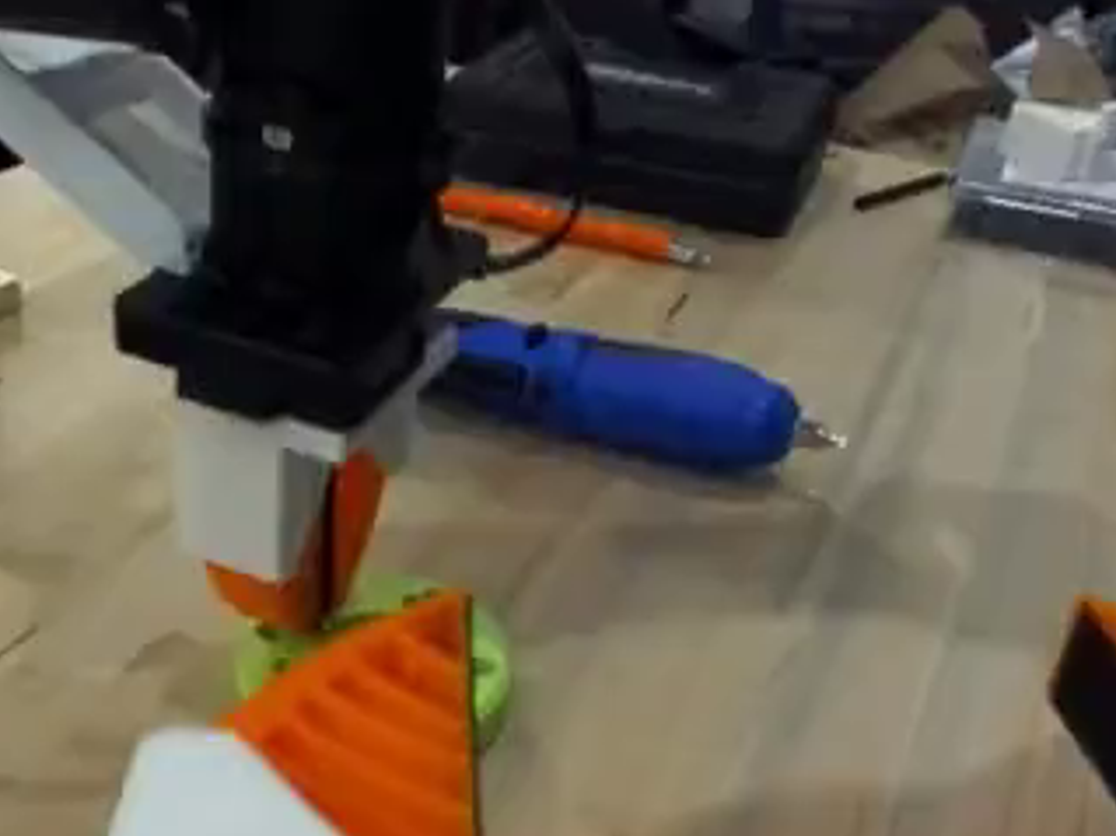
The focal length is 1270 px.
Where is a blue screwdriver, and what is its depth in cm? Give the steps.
Position in the image: (662, 404)
Opposite edges: (628, 452), (651, 346)
Size in pixels = √((651 − 628)² + (452 − 346)²) = 108 px
Actual size ≈ 4.6 cm
Depth = focal length × actual size ÷ size in pixels = 1270 × 4.6 ÷ 108 = 54.1 cm
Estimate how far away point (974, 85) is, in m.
1.189
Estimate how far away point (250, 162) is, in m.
0.299
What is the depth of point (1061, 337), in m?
0.688
